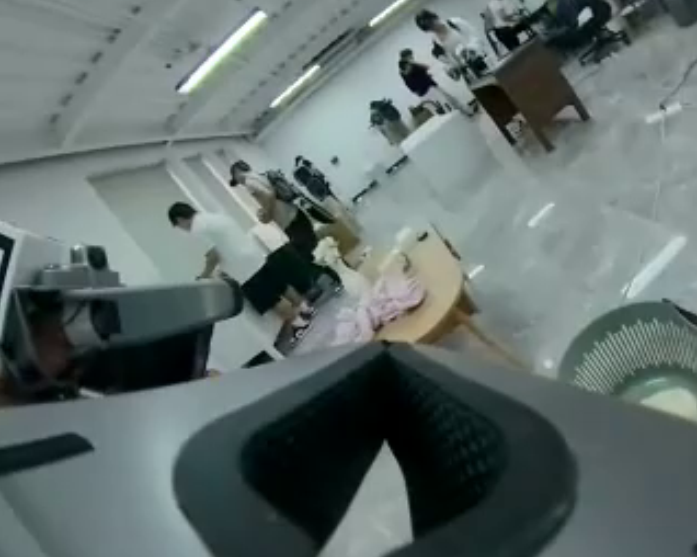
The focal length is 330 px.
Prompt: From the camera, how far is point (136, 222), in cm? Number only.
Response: 320.9

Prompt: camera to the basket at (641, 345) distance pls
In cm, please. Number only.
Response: 68.2

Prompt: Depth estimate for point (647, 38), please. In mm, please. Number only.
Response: 1820

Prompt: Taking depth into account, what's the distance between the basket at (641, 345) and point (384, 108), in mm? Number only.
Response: 4259

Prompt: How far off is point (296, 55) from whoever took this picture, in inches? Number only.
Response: 162.8

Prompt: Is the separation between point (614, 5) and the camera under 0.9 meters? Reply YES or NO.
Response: NO

